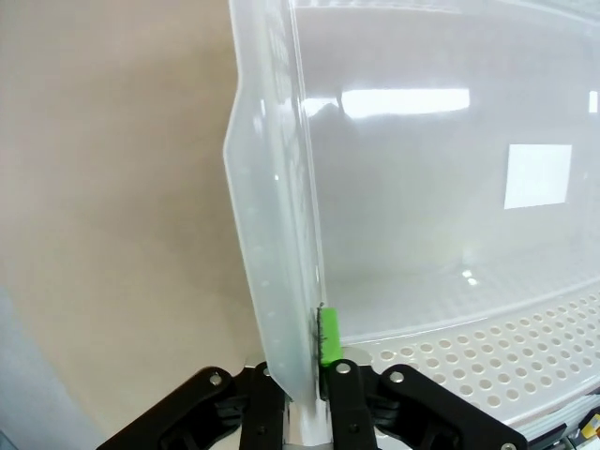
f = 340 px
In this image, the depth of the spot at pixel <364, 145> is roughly 0.15 meters.
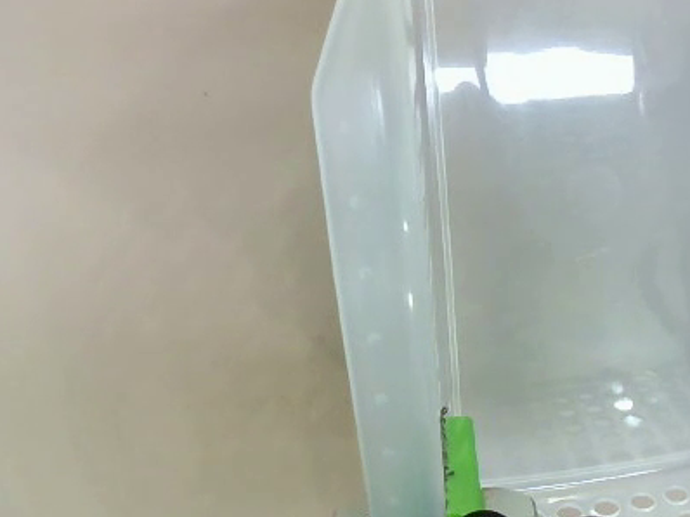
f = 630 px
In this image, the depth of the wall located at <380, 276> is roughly 0.09 meters.
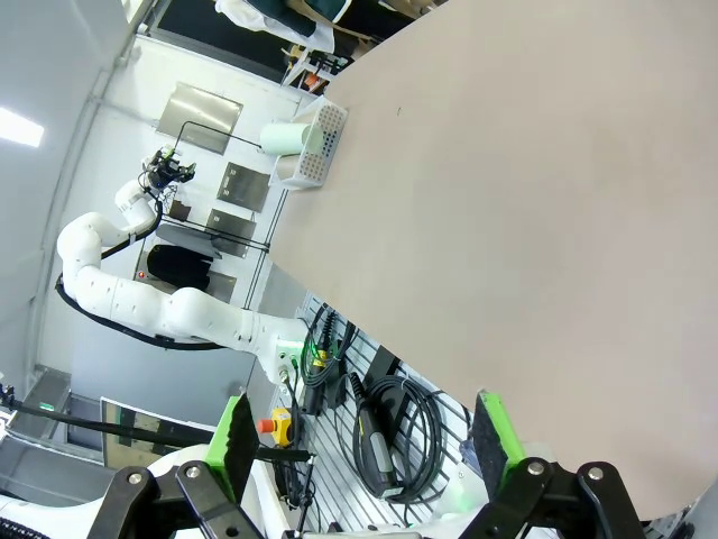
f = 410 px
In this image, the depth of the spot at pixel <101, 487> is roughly 2.66 meters.
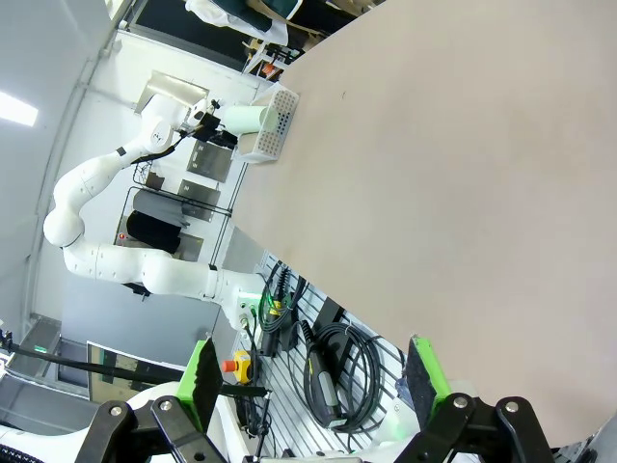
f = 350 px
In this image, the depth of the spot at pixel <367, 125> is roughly 0.55 meters.
